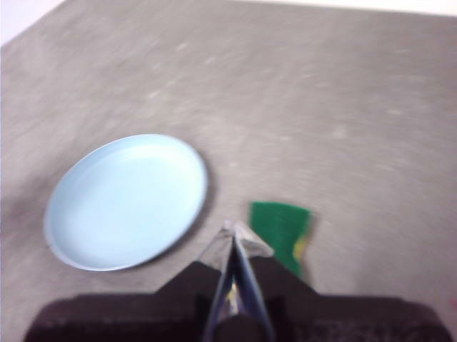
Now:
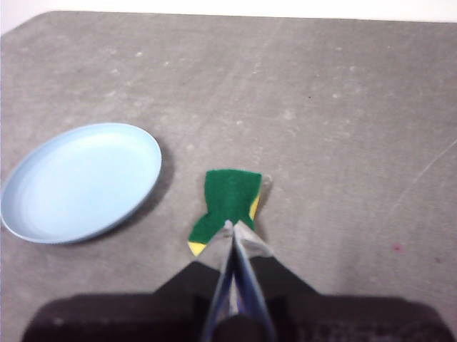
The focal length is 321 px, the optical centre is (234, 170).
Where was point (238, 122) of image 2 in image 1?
[284, 139]
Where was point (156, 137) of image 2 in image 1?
[198, 150]
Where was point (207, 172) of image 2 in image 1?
[252, 202]
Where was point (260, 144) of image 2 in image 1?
[307, 166]
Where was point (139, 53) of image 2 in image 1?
[181, 46]
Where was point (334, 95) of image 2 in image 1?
[393, 111]
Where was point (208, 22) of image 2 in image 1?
[254, 9]
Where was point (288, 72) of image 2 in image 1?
[341, 78]
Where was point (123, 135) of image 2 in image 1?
[166, 148]
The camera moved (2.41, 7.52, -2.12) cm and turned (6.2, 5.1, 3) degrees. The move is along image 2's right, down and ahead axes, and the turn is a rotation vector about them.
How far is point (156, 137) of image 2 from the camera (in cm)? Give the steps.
In image 1: (198, 150)
Lens distortion: small
Corrected for the turn = (198, 150) rotated by (-6.2, -5.1, -3) degrees = (169, 187)
Disparity in y = 187 - 137 = 50 px
Pixels from centre = 187 - 170 = 17 px
Depth = (focal length × move down - pixels from centre × move ahead) / disparity = (321 × 7.52 - 17 × (-2.12)) / 50 = (2413.92 - (-36.04)) / 50 = 2449.96 / 50 = 49.0 cm
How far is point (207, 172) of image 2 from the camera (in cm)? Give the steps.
In image 1: (252, 202)
Lens distortion: small
Corrected for the turn = (252, 202) rotated by (-6.2, -5.1, -3) degrees = (226, 237)
Disparity in y = 237 - 172 = 65 px
Pixels from centre = 237 - 170 = 67 px
Depth = (focal length × move down - pixels from centre × move ahead) / disparity = (321 × 7.52 - 67 × (-2.12)) / 65 = (2413.92 - (-142.04)) / 65 = 2555.96 / 65 = 39.3 cm
